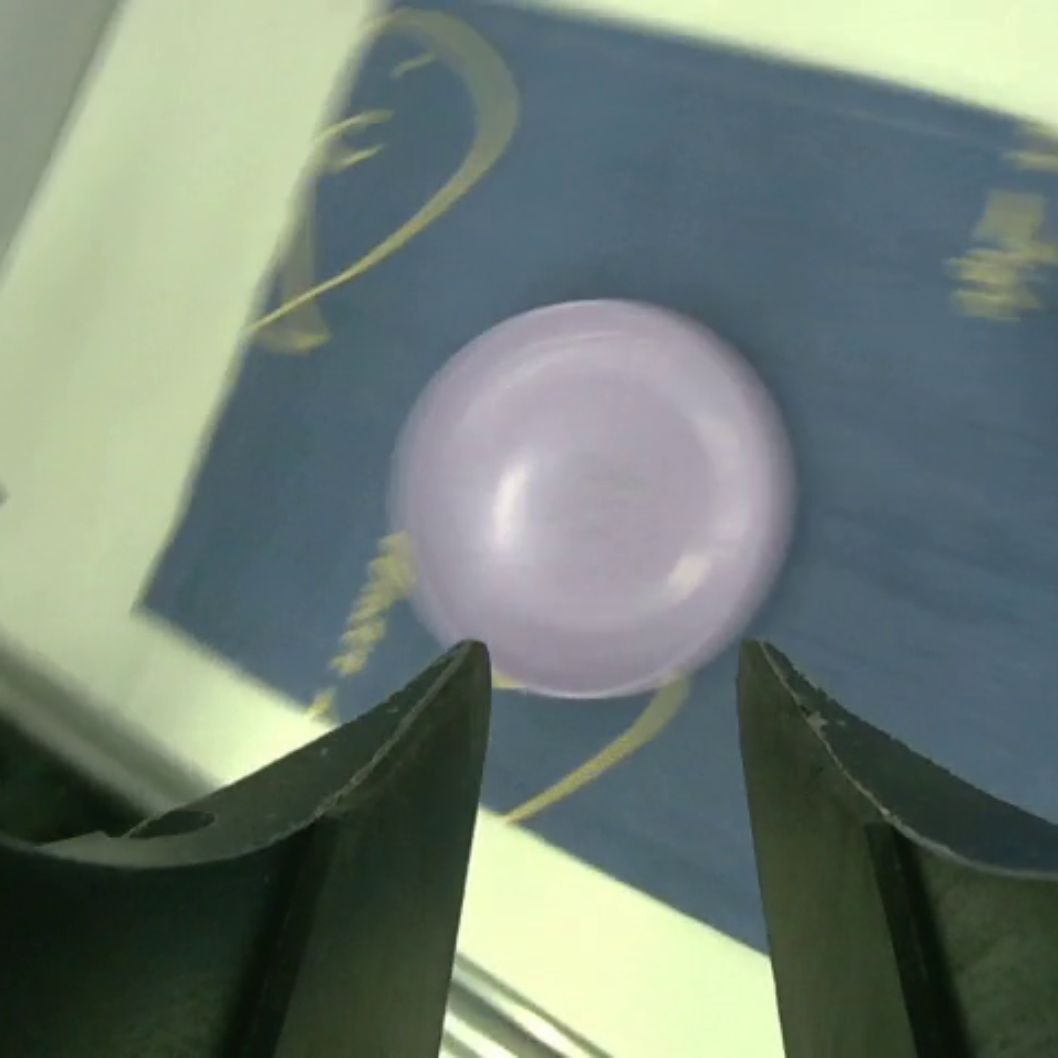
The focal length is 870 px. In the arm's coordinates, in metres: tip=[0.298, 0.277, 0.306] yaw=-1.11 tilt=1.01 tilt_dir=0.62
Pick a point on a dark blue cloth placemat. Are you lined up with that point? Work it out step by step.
Dark blue cloth placemat: pixel (924, 265)
Where the gripper would land if lowered straight down: (760, 647)
Offset right in the image ~ 0.084 m
Offset up in the image ~ 0.188 m
Image right, in the arm's axes = (cos(yaw), sin(yaw)) = (cos(-1.11), sin(-1.11)) = (0.445, -0.896)
Image up, in the arm's axes = (-sin(yaw), cos(yaw)) = (0.896, 0.445)
Move = offset right * image right + offset up * image up = 0.084 * (0.445, -0.896) + 0.188 * (0.896, 0.445) = (0.206, 0.008) m
Target = tip + move = (0.298, 0.277) + (0.206, 0.008) = (0.504, 0.285) m
Length of the move = sqrt(0.206**2 + 0.008**2) = 0.206 m
Lined up (within 0.02 m)? 0.206 >= 0.02, so no
